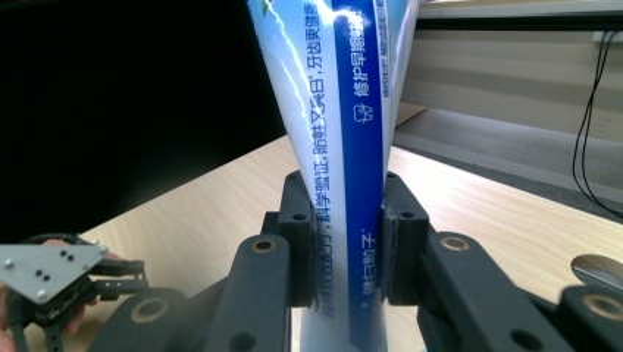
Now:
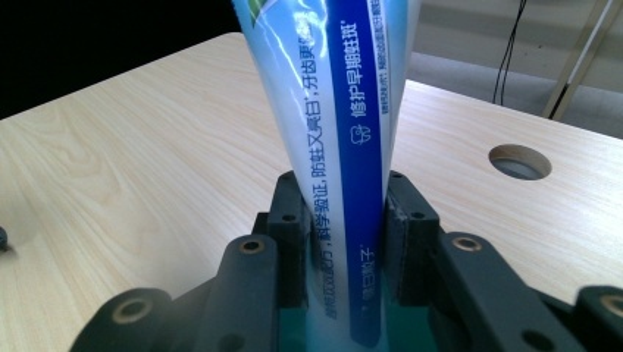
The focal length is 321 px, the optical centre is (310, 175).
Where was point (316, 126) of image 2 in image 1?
moved
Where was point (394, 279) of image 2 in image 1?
on the gripper
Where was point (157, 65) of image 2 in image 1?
[259, 154]
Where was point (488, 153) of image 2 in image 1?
[570, 262]
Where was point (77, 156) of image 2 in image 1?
[207, 239]
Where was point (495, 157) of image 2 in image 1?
[578, 264]
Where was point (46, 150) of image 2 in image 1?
[184, 232]
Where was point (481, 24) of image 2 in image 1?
[552, 92]
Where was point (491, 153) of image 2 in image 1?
[573, 261]
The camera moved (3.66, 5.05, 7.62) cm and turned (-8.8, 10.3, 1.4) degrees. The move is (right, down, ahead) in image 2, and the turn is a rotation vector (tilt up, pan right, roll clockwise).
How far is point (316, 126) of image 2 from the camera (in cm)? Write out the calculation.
In image 1: it moved, so can't triangulate
Depth by eye ~ 7.7 cm
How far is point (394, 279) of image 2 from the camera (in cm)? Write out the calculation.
In image 1: it moves with the camera, so can't triangulate
Depth by eye ~ 8.4 cm
